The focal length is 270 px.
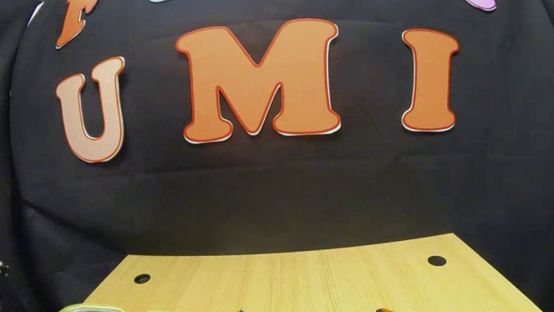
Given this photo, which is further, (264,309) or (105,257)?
(105,257)

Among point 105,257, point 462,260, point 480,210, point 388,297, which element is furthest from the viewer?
point 105,257

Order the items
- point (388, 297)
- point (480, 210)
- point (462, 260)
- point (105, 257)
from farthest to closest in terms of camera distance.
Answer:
point (105, 257), point (480, 210), point (462, 260), point (388, 297)

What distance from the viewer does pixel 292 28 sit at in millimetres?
541

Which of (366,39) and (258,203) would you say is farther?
(258,203)

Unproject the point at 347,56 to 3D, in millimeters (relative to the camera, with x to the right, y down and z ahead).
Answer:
(149, -259, 555)

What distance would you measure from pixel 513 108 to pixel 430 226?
48.3cm

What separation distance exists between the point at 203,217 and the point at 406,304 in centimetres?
56.3

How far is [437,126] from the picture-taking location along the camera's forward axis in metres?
0.581

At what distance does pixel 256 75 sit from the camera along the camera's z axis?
1.893ft

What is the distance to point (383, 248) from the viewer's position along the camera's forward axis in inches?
26.29

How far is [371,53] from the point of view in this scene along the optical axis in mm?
549

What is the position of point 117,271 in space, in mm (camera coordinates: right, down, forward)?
(-540, 395, 693)

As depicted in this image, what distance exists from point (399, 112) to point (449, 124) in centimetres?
14.6

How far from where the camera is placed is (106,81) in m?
0.596

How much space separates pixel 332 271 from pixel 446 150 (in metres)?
0.460

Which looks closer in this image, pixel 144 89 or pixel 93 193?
pixel 144 89

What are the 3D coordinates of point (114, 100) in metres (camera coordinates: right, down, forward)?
(-0.430, -0.184, 0.611)

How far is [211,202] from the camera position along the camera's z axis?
26.88 inches

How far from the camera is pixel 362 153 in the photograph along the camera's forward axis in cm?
61.7

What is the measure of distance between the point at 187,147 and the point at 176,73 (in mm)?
209

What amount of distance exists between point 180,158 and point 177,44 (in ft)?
1.053

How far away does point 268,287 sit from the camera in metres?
0.568
